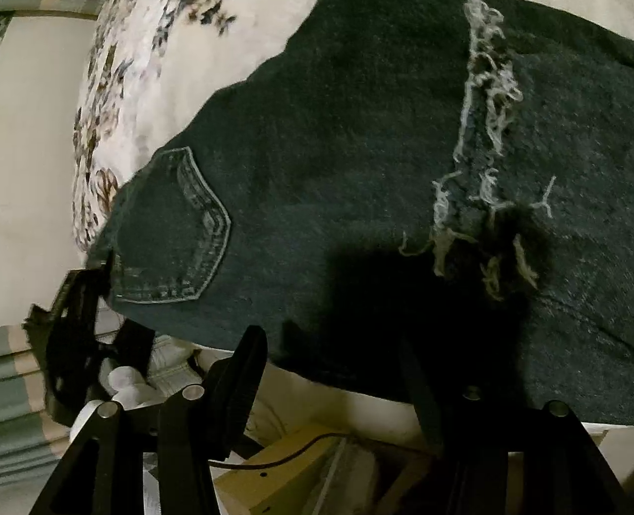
Ranking the spot at x=362, y=465 and the spot at x=181, y=405 by distance from the camera, which comes out farther?
The spot at x=362, y=465 is further.
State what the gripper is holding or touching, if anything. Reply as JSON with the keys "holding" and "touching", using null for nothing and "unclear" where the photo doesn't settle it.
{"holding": null, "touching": "unclear"}
does the back pocket at x=184, y=235 sit closer to the lens than the spot at x=503, y=132 does
no
How much depth separates the spot at x=534, y=134 from the jeans at x=383, y=156? In centimetres, please.
By about 3.2 cm.
What's the camera's distance to the spot at x=573, y=218? In centimetres, please.
It's roughly 7.6 cm from the lens.
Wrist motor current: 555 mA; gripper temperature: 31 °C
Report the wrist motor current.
The wrist motor current is 555 mA.
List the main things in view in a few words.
Dark denim garment, floral fabric, striped fabric, black gripper parts, dark cable
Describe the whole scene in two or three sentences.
A dark denim garment with a stitched pocket and frayed, ripped patches is spread over a light fabric with a floral pattern. Black gripper parts reach in from the bottom of the view, casting a dark shadow on the denim. Striped fabric and a pale surface can be seen at the left, with a yellowish object and a dark cable below.
